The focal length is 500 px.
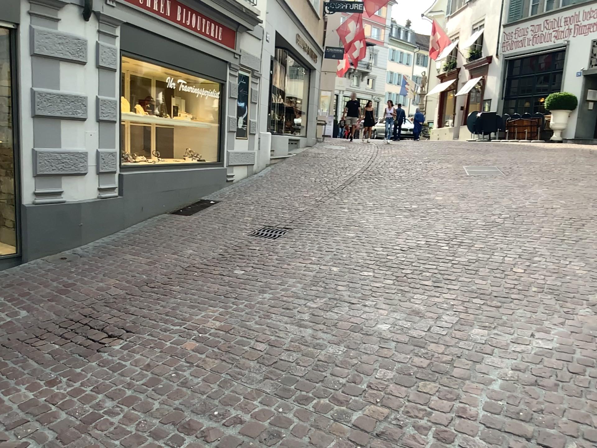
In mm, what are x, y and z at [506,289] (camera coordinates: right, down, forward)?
(1650, 505, 3861)

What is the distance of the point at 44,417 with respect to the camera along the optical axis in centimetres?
237

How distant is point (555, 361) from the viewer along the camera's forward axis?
2.69m

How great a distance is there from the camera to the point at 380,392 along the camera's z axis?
8.07 feet

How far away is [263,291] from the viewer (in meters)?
3.87

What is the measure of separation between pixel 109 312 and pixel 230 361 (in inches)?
49.8

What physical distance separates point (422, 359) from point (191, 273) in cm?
234

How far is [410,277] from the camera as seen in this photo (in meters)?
4.20

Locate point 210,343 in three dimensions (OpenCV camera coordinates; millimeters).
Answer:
(-516, 731, 3061)

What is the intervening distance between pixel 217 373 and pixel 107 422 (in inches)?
23.9

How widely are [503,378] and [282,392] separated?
1.13m

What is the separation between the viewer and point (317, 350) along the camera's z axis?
2.90 meters

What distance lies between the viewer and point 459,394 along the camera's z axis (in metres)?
2.41

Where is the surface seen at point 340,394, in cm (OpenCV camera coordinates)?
(23, 84, 245)

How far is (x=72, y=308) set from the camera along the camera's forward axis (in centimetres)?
371

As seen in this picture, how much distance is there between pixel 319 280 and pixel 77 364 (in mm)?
1958

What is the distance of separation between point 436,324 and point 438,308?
1.00 feet

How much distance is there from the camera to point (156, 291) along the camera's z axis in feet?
13.1
